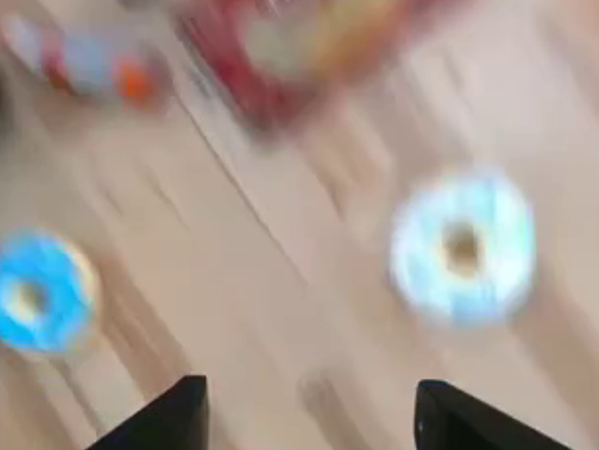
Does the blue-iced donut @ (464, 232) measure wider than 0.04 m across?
yep
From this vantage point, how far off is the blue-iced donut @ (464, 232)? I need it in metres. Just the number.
0.361
